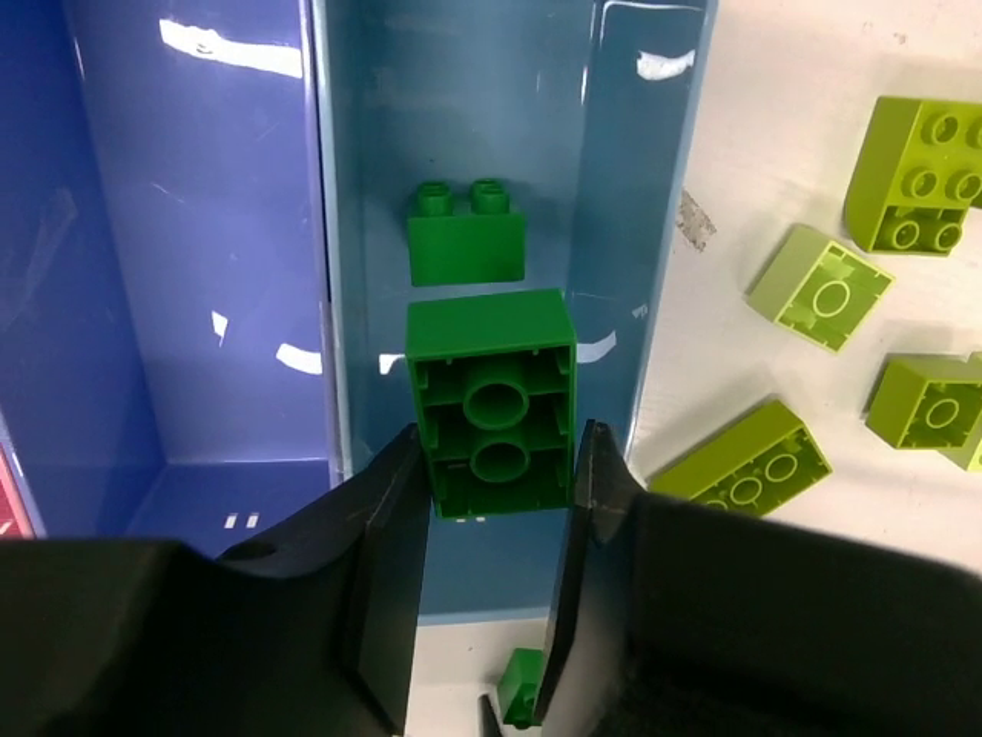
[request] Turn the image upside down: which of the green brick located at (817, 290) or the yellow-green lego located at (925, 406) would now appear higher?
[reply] the yellow-green lego
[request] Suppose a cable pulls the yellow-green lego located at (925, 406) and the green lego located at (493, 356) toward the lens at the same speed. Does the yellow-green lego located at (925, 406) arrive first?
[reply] no
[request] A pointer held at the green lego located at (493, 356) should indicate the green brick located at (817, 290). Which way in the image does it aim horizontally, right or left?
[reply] right
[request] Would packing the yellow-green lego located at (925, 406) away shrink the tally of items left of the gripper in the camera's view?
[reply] no
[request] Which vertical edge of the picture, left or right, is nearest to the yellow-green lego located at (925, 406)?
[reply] right
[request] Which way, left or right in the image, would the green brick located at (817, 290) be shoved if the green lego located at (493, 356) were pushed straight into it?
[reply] right
